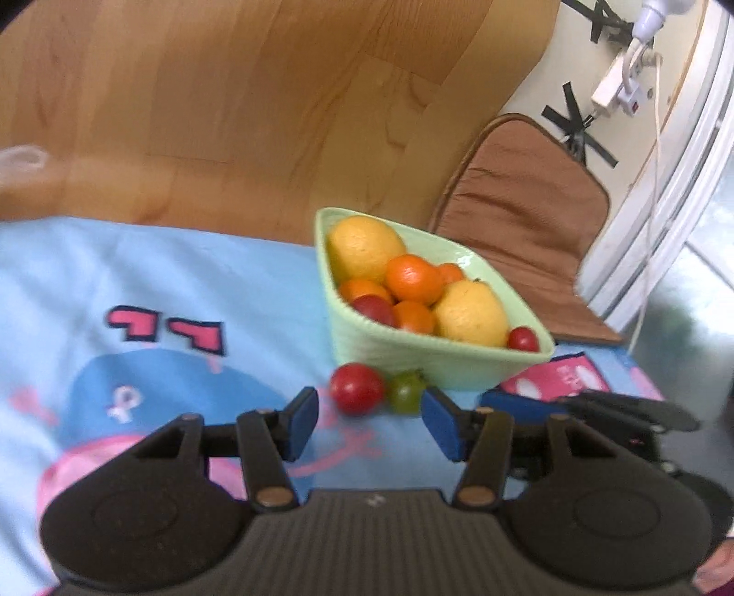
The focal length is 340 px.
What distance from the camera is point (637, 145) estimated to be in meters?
0.44

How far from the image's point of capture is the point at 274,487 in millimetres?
62

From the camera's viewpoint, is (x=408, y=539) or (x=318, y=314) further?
(x=318, y=314)

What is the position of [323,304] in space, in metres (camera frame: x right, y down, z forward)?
(-0.040, -0.008, 0.255)

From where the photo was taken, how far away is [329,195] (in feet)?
1.17

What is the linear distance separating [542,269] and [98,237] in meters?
0.59

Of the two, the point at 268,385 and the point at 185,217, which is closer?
the point at 268,385

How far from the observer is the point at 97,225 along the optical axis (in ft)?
0.69

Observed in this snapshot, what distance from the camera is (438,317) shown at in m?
0.23

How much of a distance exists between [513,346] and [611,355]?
1.019 feet

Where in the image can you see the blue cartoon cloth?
(184,284)

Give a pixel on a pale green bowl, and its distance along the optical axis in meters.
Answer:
[441,362], 0.192 meters

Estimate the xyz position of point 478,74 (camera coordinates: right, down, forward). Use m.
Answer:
(0.108, -0.254, 0.283)

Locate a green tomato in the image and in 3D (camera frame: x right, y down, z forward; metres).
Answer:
[406, 392], at (0.017, 0.043, 0.188)

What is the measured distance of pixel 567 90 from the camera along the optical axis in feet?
1.09

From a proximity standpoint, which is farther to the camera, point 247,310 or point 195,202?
point 195,202

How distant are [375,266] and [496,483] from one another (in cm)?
18.6

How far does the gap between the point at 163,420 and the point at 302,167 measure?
0.28 meters

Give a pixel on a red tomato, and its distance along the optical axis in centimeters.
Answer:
[357,389], 17.2 centimeters

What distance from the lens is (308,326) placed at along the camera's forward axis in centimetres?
22.9

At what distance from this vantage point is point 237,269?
0.25 metres
